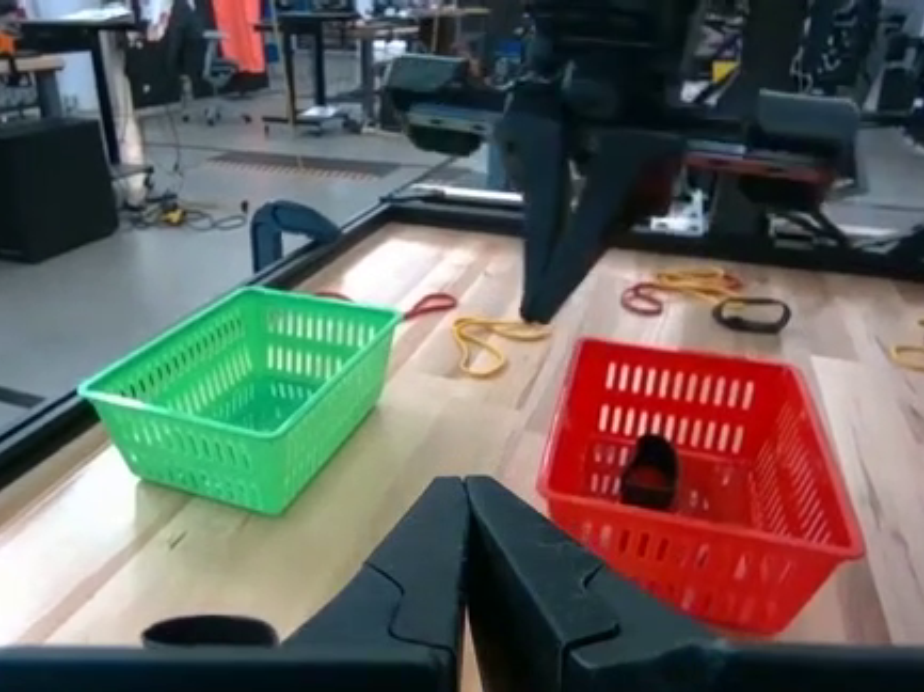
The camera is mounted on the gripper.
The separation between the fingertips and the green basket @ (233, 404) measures 0.336 m.
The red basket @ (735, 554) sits 0.180 m from the gripper's fingertips.
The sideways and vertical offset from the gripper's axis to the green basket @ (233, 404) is 0.117 m left and 0.098 m down.
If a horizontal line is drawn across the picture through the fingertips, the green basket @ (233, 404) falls above it.
